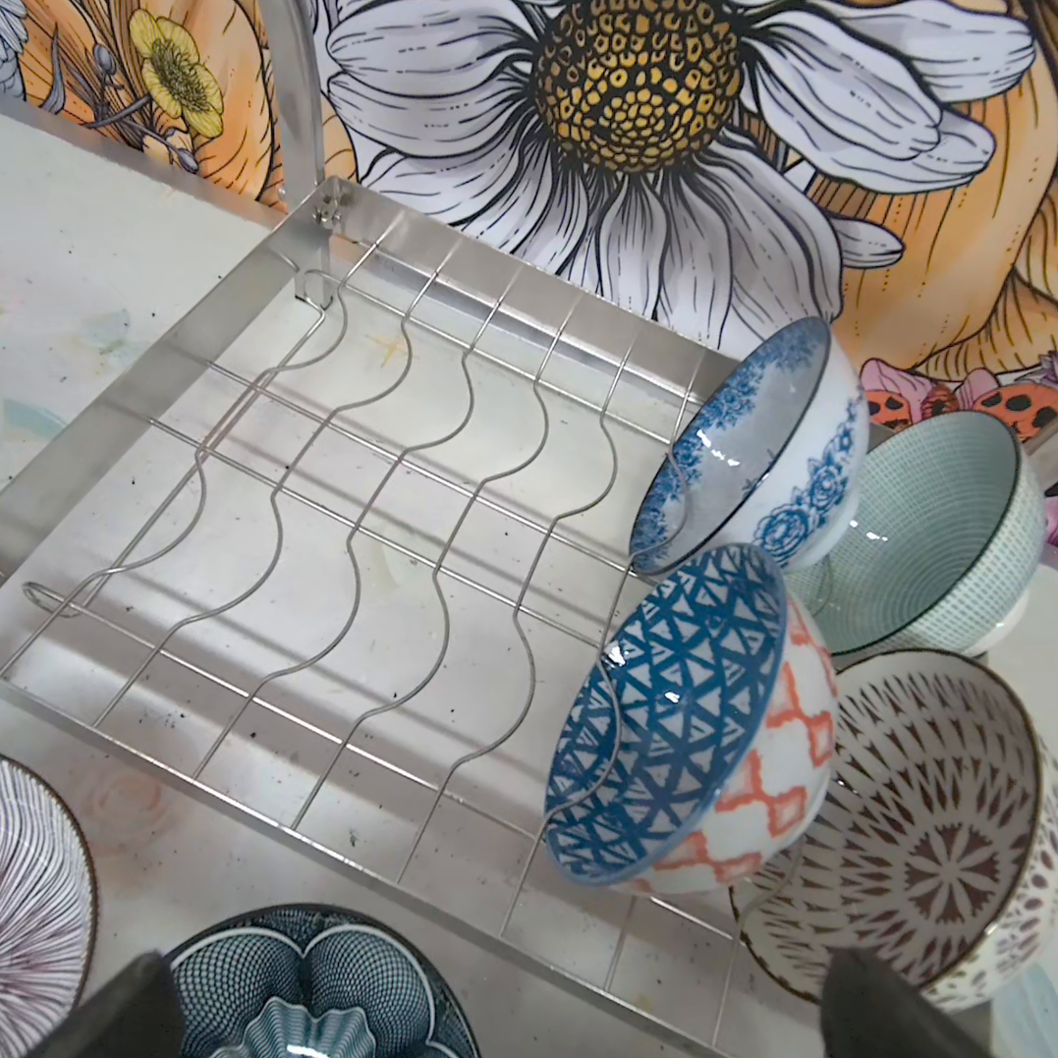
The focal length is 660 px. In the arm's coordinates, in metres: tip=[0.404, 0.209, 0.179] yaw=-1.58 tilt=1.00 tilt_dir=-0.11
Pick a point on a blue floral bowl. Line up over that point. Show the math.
Blue floral bowl: at (752, 436)
Spot straight below the gripper: (432, 1005)
Offset right in the picture ~ 0.146 m
Offset up in the picture ~ 0.227 m
Picture right, in the arm's axes = (cos(yaw), sin(yaw)) = (cos(-1.58), sin(-1.58)) = (-0.009, -1.000)
Picture up, in the arm's axes = (-sin(yaw), cos(yaw)) = (1.000, -0.009)
Move = offset right * picture right + offset up * picture up = 0.146 * (-0.009, -1.000) + 0.227 * (1.000, -0.009) = (0.226, -0.148) m
Goal = tip + move = (0.404, 0.209) + (0.226, -0.148) = (0.630, 0.061) m
Distance to move = sqrt(0.226**2 + (-0.148)**2) = 0.270 m
Lined up before moving (within 0.02 m)? 0.270 >= 0.02, so no
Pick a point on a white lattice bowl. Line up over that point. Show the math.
White lattice bowl: at (923, 874)
Spot straight below the gripper: (432, 1005)
Offset right in the picture ~ 0.171 m
Offset up in the picture ~ 0.038 m
Picture right, in the arm's axes = (cos(yaw), sin(yaw)) = (cos(-1.58), sin(-1.58)) = (-0.009, -1.000)
Picture up, in the arm's axes = (-sin(yaw), cos(yaw)) = (1.000, -0.009)
Move = offset right * picture right + offset up * picture up = 0.171 * (-0.009, -1.000) + 0.038 * (1.000, -0.009) = (0.036, -0.171) m
Goal = tip + move = (0.404, 0.209) + (0.036, -0.171) = (0.440, 0.038) m
Distance to move = sqrt(0.036**2 + (-0.171)**2) = 0.175 m
Lined up before moving (within 0.02 m)? 0.175 >= 0.02, so no
